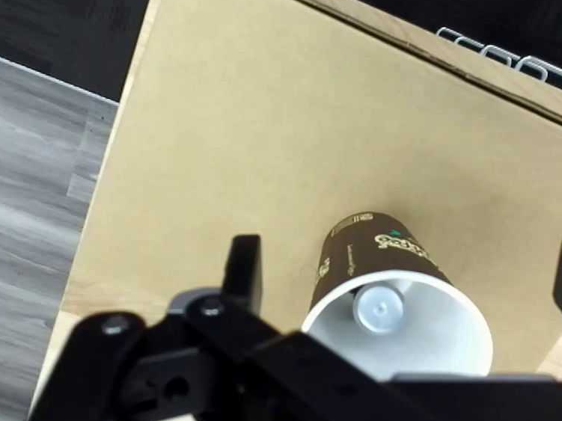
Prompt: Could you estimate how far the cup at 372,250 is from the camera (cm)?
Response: 26.9 centimetres

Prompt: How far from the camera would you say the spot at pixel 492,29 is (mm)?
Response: 1181 millimetres

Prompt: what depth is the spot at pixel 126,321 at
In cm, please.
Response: 11.0 centimetres

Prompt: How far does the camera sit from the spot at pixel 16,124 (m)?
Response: 1.292 metres

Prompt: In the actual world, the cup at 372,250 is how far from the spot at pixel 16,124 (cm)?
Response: 123.2 centimetres

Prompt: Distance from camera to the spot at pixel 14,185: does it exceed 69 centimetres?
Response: yes

